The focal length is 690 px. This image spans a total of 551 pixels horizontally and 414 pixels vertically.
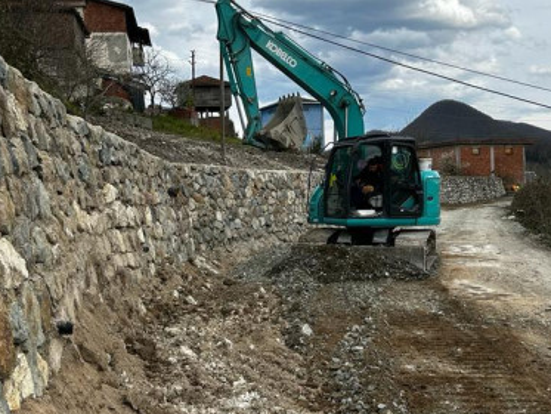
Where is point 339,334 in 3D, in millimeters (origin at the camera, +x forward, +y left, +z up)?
(7989, -717, -1460)

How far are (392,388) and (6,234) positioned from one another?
11.9ft

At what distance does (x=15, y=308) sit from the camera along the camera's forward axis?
397 cm

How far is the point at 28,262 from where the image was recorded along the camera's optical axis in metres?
4.53

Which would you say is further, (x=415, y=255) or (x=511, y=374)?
(x=415, y=255)

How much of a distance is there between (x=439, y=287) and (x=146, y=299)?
16.6 feet

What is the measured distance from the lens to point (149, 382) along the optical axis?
18.5 ft

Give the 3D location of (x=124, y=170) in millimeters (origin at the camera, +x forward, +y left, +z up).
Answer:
(8475, 1875, 451)

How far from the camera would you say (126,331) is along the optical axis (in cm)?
633

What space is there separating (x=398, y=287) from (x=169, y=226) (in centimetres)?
369

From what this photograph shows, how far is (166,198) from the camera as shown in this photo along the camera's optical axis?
10.5 meters

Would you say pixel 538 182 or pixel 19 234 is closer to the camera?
pixel 19 234

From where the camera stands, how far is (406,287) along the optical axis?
36.0ft

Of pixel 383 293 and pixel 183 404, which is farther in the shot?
pixel 383 293

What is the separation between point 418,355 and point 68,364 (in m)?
3.81

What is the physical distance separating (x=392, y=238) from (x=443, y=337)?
16.3ft

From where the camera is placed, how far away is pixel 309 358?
7099 millimetres

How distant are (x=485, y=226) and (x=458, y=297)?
13.7m

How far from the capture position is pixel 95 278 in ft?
21.2

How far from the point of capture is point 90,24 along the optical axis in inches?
1448

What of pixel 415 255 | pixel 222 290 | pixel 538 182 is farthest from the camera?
pixel 538 182

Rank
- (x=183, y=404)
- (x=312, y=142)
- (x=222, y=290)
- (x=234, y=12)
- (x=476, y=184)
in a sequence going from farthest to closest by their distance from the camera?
(x=476, y=184) > (x=312, y=142) > (x=234, y=12) > (x=222, y=290) > (x=183, y=404)

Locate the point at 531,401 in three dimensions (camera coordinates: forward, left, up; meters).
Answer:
(5.93, -2.10, -1.61)
